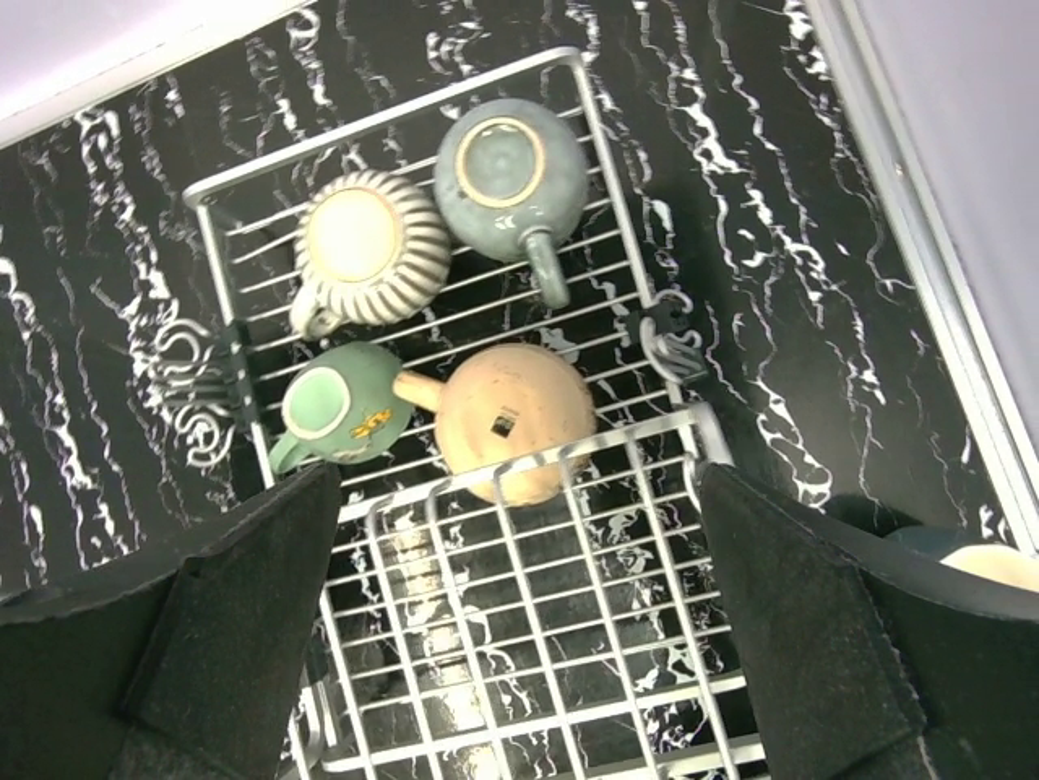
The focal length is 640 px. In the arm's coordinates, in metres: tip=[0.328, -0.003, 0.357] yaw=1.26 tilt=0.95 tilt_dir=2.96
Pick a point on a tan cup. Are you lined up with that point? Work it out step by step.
Tan cup: at (513, 402)
Where the gripper would land if lowered vertically: (602, 454)
Offset right in the image ≈ -0.044 m
Offset up in the image ≈ 0.032 m
Image right, in the arm's axes = (cos(yaw), sin(yaw)) = (cos(1.26), sin(1.26)) = (0.306, 0.952)
Image up, in the arm's axes = (-sin(yaw), cos(yaw)) = (-0.952, 0.306)
Move = offset right · image right + offset up · image up = -0.044 · (0.306, 0.952) + 0.032 · (-0.952, 0.306) = (-0.044, -0.032) m
New position = tip + move = (0.328, -0.003) + (-0.044, -0.032) = (0.284, -0.035) m
Length of the move = √((-0.044)² + (-0.032)²) = 0.054 m
Lined up (within 0.02 m)? 0.054 ≥ 0.02, so no
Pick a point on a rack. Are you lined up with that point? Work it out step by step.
Rack: at (495, 641)
Where the gripper would land if lowered vertically: (602, 454)
Offset right in the image ≈ -0.085 m
Offset up in the image ≈ -0.146 m
Image right, in the arm's axes = (cos(yaw), sin(yaw)) = (cos(1.26), sin(1.26)) = (0.306, 0.952)
Image up, in the arm's axes = (-sin(yaw), cos(yaw)) = (-0.952, 0.306)
Move = offset right · image right + offset up · image up = -0.085 · (0.306, 0.952) + (-0.146) · (-0.952, 0.306) = (0.113, -0.126) m
New position = tip + move = (0.328, -0.003) + (0.113, -0.126) = (0.441, -0.129) m
Length of the move = √(0.113² + (-0.126)²) = 0.169 m
Lined up (within 0.02 m)? 0.169 ≥ 0.02, so no
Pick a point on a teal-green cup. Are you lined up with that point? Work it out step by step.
Teal-green cup: at (344, 415)
Where the gripper would land if lowered vertically: (602, 454)
Offset right in the image ≈ -0.160 m
Offset up in the image ≈ 0.027 m
Image right, in the arm's axes = (cos(yaw), sin(yaw)) = (cos(1.26), sin(1.26)) = (0.306, 0.952)
Image up, in the arm's axes = (-sin(yaw), cos(yaw)) = (-0.952, 0.306)
Move = offset right · image right + offset up · image up = -0.160 · (0.306, 0.952) + 0.027 · (-0.952, 0.306) = (-0.075, -0.144) m
New position = tip + move = (0.328, -0.003) + (-0.075, -0.144) = (0.253, -0.147) m
Length of the move = √((-0.075)² + (-0.144)²) = 0.162 m
Lined up (within 0.02 m)? 0.162 ≥ 0.02, so no
